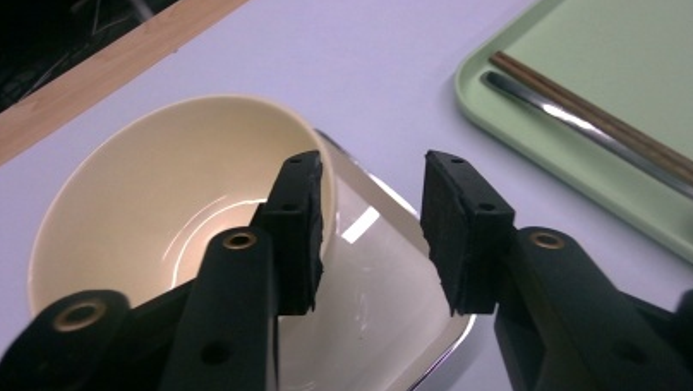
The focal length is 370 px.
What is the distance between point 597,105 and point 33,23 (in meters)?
1.949

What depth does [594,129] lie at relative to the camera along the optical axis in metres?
0.201

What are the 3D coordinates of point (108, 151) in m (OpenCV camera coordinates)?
(-0.108, -0.020, 0.169)

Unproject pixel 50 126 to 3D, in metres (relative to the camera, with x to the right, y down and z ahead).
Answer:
(-0.254, -0.060, 0.320)

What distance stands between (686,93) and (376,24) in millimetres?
200

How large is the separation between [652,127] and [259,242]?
0.756ft

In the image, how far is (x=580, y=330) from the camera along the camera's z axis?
0.054 metres

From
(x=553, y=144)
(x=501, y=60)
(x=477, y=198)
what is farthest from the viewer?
(x=501, y=60)

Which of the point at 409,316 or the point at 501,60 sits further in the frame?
the point at 501,60

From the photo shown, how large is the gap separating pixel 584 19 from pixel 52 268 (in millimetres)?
331

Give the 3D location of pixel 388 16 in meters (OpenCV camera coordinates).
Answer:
(0.032, -0.138, 0.287)

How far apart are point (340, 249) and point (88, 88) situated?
0.979 ft

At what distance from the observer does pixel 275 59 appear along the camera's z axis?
0.283m

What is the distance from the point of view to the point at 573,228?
183 millimetres

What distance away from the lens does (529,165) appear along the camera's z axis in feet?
0.671

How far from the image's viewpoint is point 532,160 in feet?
0.672

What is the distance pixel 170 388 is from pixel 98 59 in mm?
411

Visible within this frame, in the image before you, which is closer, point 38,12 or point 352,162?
point 352,162

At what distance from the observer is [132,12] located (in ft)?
5.055

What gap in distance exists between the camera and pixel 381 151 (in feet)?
0.738

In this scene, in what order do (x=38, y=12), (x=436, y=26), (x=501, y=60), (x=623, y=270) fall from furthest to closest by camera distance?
(x=38, y=12) → (x=436, y=26) → (x=501, y=60) → (x=623, y=270)

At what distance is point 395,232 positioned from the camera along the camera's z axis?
195 millimetres

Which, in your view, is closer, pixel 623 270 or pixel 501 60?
pixel 623 270
